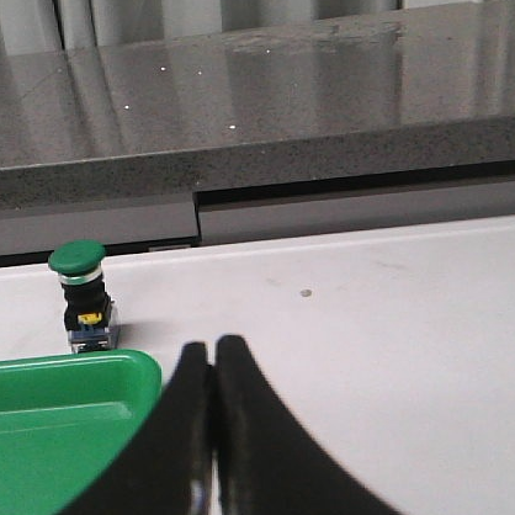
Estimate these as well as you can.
(1) State the lateral offset of the green cap with respect to the gripper tips. (Unit: inches)
Solution: left by 3.6
(2) Along the line the hand is pointing, how far ahead of the fingertips does the green cap lie (inches)?
Solution: 10.7
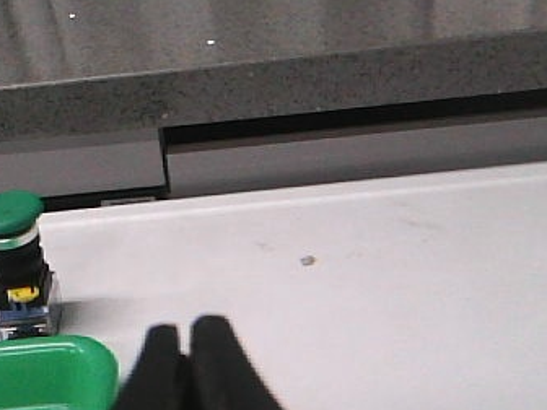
(3) State the lateral offset of the green cap with respect to the gripper tips. (Unit: inches)
Solution: left by 3.6
(4) Along the line the hand is pointing, how far ahead of the fingertips does the green cap lie (inches)?
Solution: 10.7
